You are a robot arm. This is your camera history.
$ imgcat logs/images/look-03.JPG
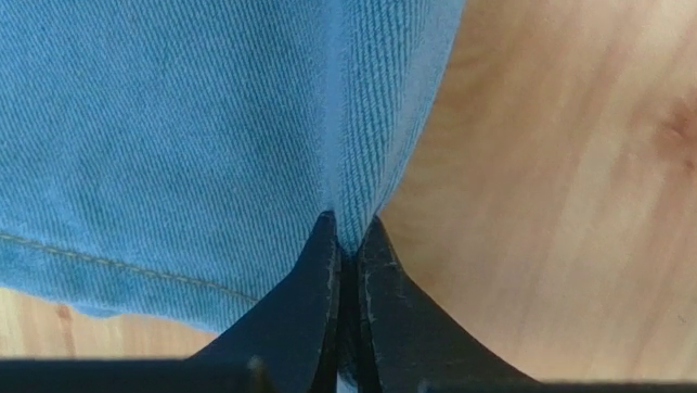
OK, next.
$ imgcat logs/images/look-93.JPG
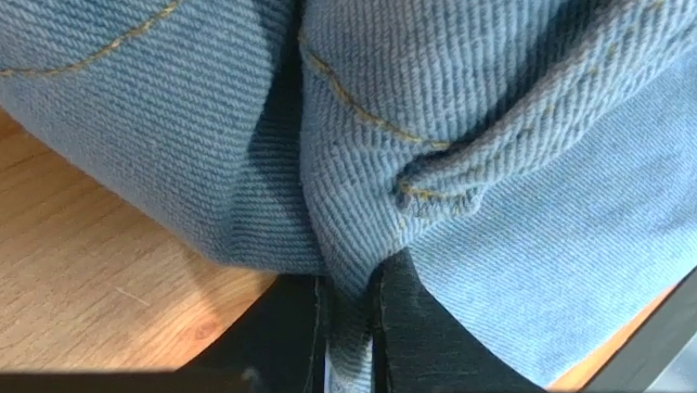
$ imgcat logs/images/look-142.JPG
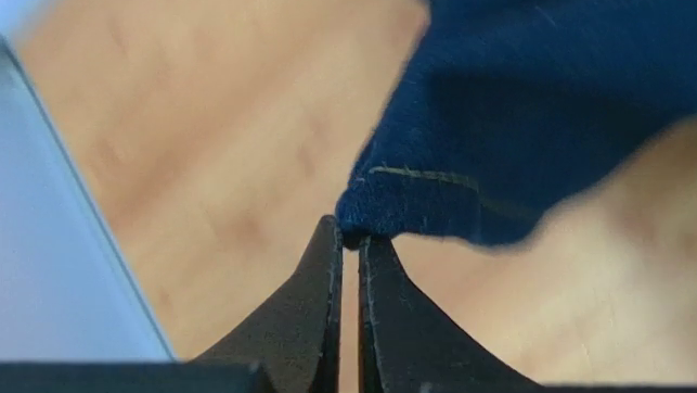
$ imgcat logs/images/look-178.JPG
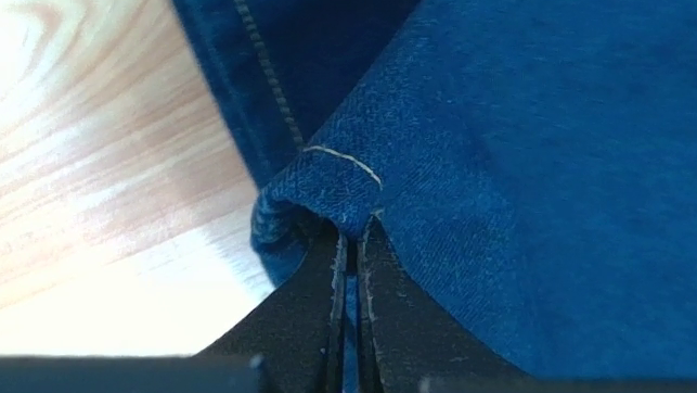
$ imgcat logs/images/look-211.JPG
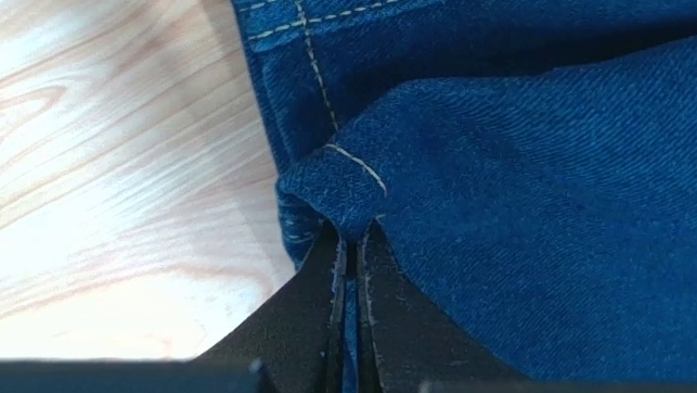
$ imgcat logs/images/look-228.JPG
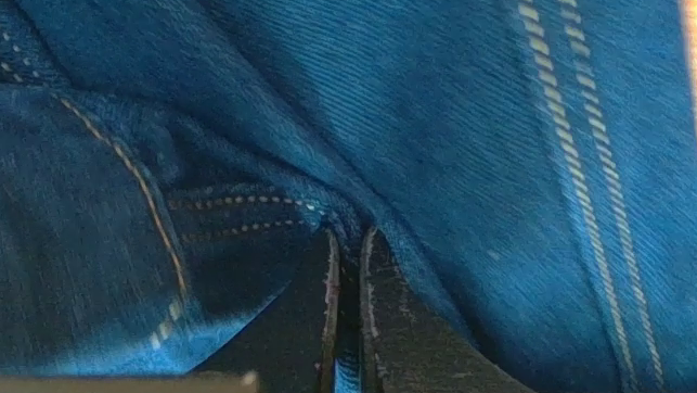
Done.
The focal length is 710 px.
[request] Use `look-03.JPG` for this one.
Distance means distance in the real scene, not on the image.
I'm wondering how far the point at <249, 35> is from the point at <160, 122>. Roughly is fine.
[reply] ~3cm
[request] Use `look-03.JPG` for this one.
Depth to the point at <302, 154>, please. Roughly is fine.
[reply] ~15cm
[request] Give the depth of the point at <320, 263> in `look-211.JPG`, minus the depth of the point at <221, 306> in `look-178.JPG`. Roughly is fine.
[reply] -11cm
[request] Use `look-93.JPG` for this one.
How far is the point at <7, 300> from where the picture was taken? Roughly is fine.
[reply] ~12cm
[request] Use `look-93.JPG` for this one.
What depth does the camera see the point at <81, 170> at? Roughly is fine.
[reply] ~11cm
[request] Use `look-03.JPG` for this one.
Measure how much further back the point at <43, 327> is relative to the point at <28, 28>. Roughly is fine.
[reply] ~5cm
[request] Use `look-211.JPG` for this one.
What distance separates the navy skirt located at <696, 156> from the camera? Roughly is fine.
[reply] ~17cm
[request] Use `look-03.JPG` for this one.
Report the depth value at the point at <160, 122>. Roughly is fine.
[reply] ~15cm
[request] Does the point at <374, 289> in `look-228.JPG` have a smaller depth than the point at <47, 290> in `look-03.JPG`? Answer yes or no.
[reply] yes
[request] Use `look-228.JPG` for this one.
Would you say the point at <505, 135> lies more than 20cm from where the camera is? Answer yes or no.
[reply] no
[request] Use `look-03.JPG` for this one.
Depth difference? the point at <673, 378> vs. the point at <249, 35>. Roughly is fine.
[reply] ~3cm
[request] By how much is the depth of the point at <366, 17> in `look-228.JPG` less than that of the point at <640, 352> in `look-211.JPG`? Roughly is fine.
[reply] 8cm
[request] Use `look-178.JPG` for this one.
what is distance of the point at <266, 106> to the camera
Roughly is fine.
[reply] ~21cm
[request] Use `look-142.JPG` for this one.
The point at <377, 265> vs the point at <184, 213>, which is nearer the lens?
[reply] the point at <377, 265>
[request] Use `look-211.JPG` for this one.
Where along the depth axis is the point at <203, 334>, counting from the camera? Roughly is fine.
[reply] ~20cm
